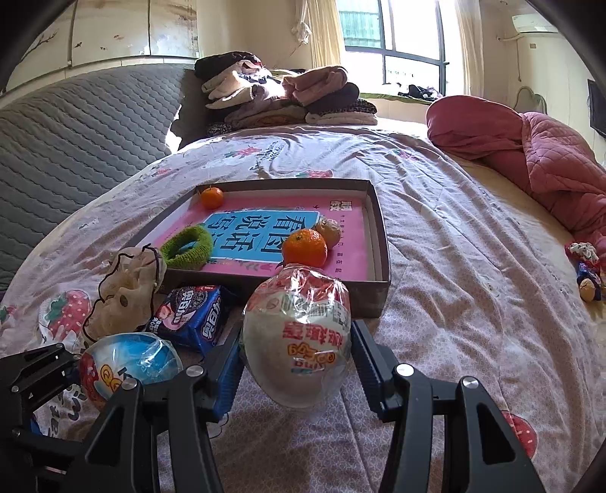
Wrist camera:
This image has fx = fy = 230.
Does the camera see the surface at (417, 217) at a greater distance than the shallow box at (379, 288)?
Answer: yes
i need the depth for the white toy egg at (297, 338)
Answer: about 8.4 cm
I want to know how far the surface at (366, 74) is from the camera.
Answer: about 230.9 cm
What's the distance to the surface at (332, 458) from the camera position?
Answer: about 9.7 cm
How far is the surface at (290, 69) from me, looking through this camera?
Answer: about 193.2 cm
farther from camera: the surface at (298, 141) or the surface at (470, 273)?
Answer: the surface at (298, 141)
Where along the depth axis is the surface at (172, 339), counting from the camera?
Answer: about 14.2 cm
